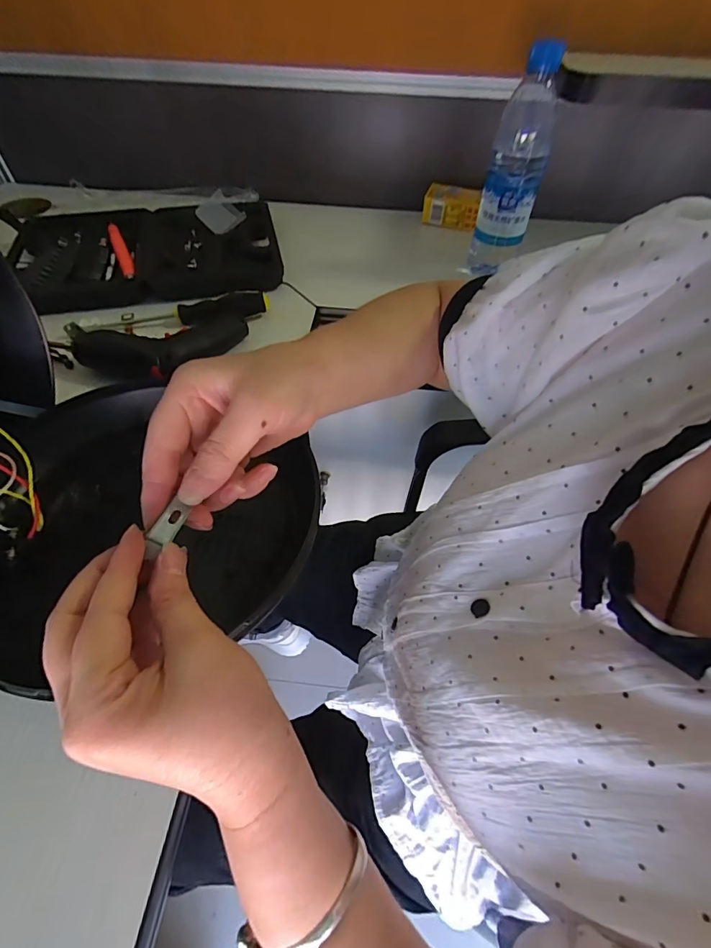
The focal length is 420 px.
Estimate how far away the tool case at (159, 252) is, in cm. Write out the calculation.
Endpoints: (10, 264), (276, 237)
True span ≈ 35.9 cm
Span in pixels = √((276 - 10)² + (264 - 237)²) = 267 px
Distance from the camera = focal length × true span / span in pixels = 420 × 35.9 / 267 = 56.5 cm
